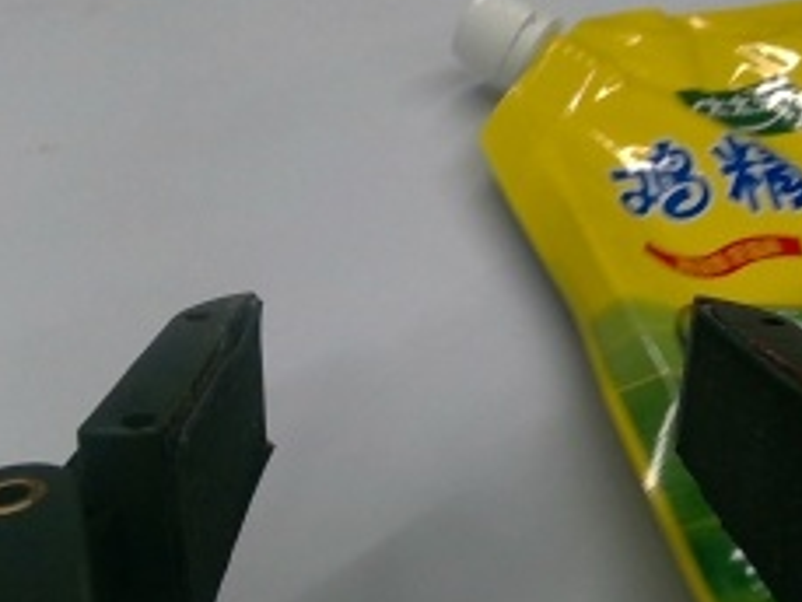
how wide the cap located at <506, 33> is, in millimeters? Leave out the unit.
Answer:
20
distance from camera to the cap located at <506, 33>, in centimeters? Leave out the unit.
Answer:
18.5
